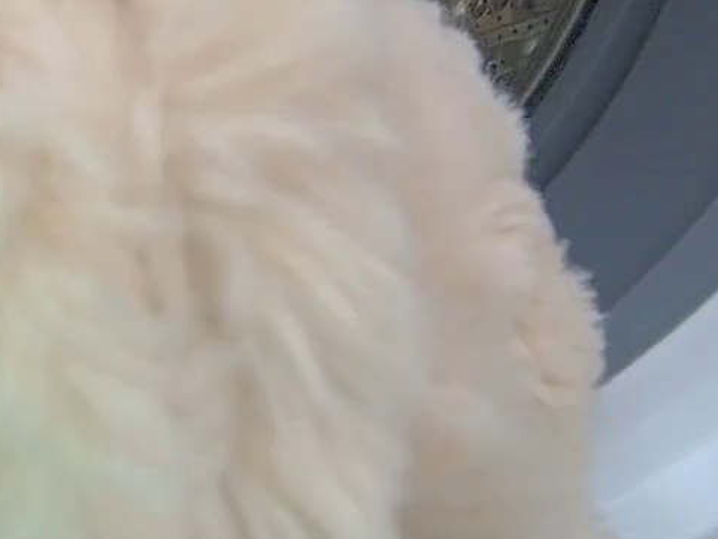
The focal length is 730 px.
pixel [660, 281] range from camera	21 centimeters
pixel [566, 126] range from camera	25 centimeters
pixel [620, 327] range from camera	22 centimeters
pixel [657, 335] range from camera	21 centimeters
